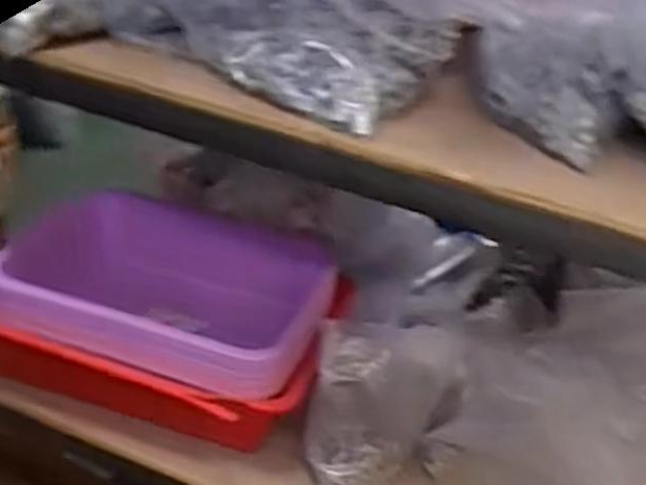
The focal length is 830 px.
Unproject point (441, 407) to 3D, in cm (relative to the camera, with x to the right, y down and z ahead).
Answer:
(12.1, 16.8, 83.9)

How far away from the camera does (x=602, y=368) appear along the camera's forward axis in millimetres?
801

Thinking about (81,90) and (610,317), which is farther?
(610,317)

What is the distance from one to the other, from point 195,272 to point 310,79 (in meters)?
0.387

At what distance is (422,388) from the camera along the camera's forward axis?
85.5 centimetres

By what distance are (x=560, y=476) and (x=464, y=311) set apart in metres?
0.234

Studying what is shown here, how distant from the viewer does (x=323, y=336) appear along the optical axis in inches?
29.19

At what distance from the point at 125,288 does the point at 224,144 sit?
1.214 feet

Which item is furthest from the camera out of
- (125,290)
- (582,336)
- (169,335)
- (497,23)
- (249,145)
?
(125,290)

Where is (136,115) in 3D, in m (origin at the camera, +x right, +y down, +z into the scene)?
(-0.134, -0.092, 0.603)

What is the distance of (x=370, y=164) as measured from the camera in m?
0.560

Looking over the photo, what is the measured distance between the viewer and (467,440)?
79.3cm

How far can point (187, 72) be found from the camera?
0.632 meters

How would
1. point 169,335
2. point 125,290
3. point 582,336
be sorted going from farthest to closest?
point 125,290
point 582,336
point 169,335

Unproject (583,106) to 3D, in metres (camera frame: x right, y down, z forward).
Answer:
(0.182, -0.095, 0.572)

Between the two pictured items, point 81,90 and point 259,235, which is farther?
point 259,235

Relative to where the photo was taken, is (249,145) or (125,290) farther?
(125,290)

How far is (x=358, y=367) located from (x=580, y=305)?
0.286 m

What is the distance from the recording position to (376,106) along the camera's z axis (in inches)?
23.05

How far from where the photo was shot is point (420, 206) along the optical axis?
1.815 feet

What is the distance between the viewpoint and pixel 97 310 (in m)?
0.743

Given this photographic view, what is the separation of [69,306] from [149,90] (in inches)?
9.66

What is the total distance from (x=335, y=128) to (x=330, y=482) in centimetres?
34.5
